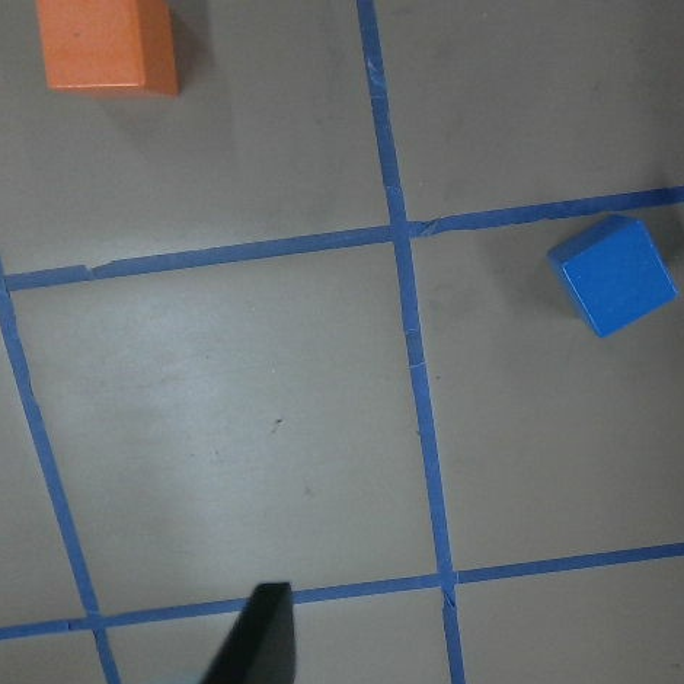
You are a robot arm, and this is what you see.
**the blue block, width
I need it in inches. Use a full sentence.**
To fit around the blue block, the fingers should spread 2.0 inches.

